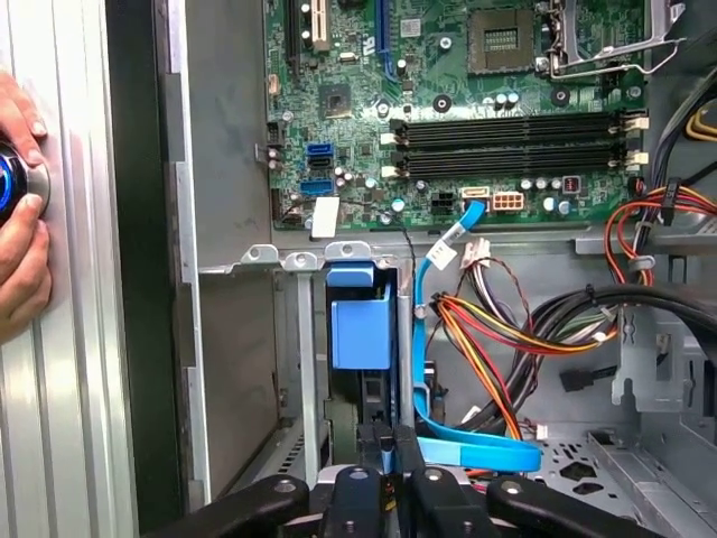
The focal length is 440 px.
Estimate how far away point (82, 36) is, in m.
0.339
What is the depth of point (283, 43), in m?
0.298
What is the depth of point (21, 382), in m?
0.368
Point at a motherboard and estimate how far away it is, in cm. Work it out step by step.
Location: (415, 109)
Opposite edges: (268, 114), (645, 114)
Size in pixels = 645 - 268 = 377 px
Physical size ≈ 23.8 cm
Distance = focal length · physical size / size in pixels = 440 · 23.8 / 377 = 27.8 cm
